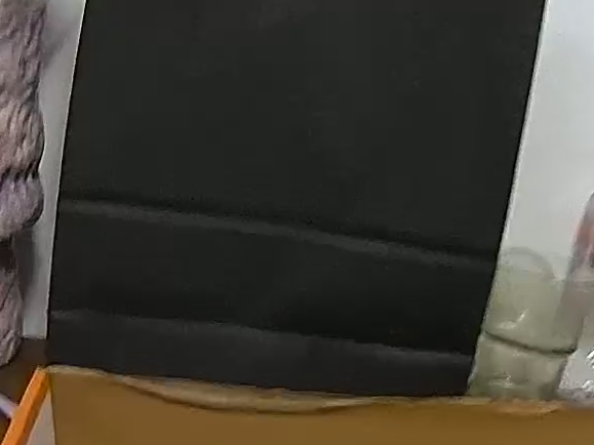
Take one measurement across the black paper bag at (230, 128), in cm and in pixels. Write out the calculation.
Physical size ≈ 24.5 cm
Opposite edges: (71, 103), (512, 174)
Apparent size = √((512 − 71)² + (174 − 103)²) = 447 px
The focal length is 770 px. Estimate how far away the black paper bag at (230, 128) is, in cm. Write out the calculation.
Distance = focal length × physical size ÷ apparent size = 770 × 24.5 ÷ 447 = 42.2 cm
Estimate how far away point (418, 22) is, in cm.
39.4
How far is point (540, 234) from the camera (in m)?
0.560
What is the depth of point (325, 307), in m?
0.439
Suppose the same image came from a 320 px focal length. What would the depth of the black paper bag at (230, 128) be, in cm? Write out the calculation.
Distance = focal length × physical size ÷ apparent size = 320 × 24.5 ÷ 447 = 17.5 cm
